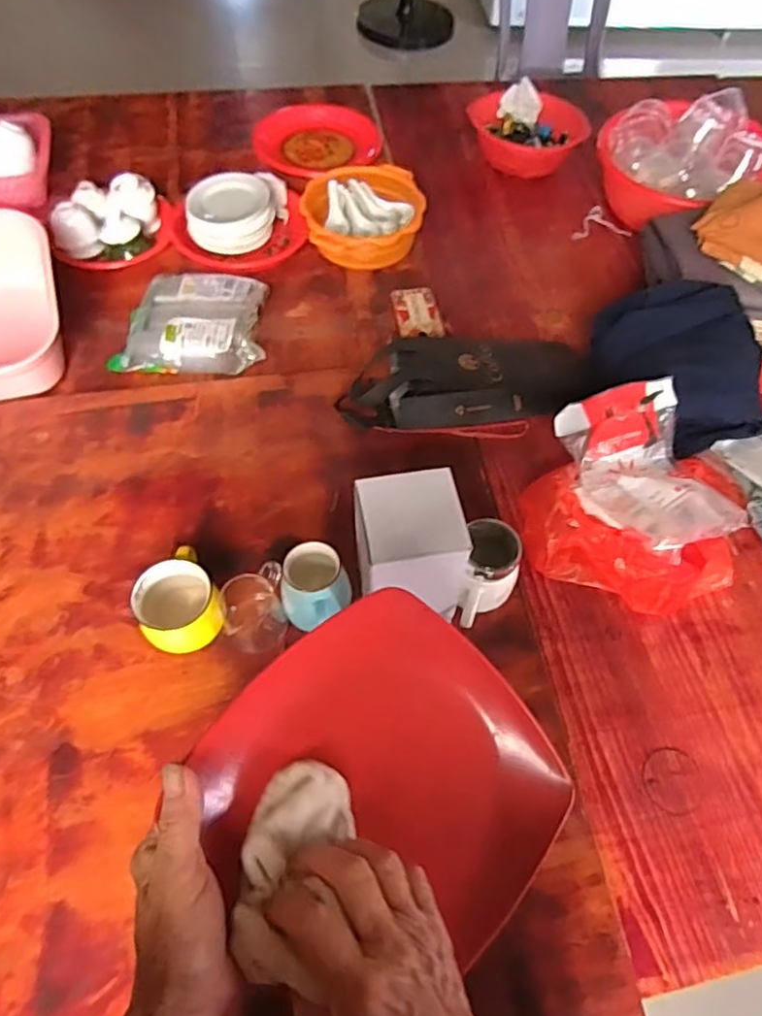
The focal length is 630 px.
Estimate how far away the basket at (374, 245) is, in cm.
115.8
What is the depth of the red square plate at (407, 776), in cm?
39.0
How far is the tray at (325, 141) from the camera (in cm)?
134.7
